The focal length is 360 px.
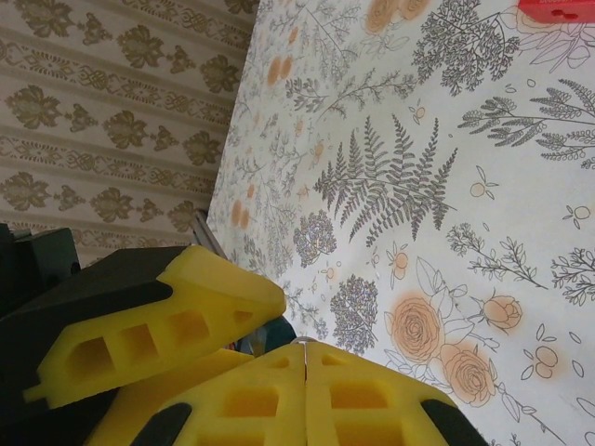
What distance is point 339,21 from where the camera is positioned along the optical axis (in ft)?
1.158

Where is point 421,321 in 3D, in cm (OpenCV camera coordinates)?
(7.3, 5.9, 21.8)

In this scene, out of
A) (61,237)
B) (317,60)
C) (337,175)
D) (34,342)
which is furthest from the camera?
(317,60)

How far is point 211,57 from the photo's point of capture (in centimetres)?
65.3

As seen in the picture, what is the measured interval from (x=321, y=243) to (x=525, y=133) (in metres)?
0.185

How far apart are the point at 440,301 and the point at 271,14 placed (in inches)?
19.12

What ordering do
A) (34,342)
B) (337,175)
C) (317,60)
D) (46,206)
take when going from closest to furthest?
(34,342) → (337,175) → (317,60) → (46,206)

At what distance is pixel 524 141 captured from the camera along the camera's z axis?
0.587 feet

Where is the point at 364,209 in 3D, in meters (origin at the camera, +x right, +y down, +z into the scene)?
(0.050, -0.010, 0.280)

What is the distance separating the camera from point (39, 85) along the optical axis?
0.564m

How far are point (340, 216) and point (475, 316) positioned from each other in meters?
0.141

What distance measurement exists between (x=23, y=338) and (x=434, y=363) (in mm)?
195

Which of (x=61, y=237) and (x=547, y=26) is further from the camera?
(x=547, y=26)

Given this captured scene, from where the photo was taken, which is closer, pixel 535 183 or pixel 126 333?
pixel 126 333

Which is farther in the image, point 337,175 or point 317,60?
point 317,60

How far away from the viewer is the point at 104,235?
0.681m

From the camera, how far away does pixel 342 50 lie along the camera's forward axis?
340 mm

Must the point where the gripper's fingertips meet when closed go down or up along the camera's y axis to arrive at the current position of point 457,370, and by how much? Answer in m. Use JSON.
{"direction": "down", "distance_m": 0.044}

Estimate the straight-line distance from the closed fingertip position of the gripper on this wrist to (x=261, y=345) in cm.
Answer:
2.0

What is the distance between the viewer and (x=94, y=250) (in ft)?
2.234

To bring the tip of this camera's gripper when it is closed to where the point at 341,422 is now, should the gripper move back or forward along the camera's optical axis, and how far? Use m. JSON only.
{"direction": "back", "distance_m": 0.035}

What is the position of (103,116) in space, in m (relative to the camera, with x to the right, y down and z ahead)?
(-0.336, -0.182, 0.615)

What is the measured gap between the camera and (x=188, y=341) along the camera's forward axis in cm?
9.9

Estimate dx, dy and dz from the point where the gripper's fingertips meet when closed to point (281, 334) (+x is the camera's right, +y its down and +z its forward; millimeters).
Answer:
(-7, -3, 12)

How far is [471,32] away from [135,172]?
0.608m

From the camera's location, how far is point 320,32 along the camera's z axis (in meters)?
0.385

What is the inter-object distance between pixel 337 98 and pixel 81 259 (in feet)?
1.941
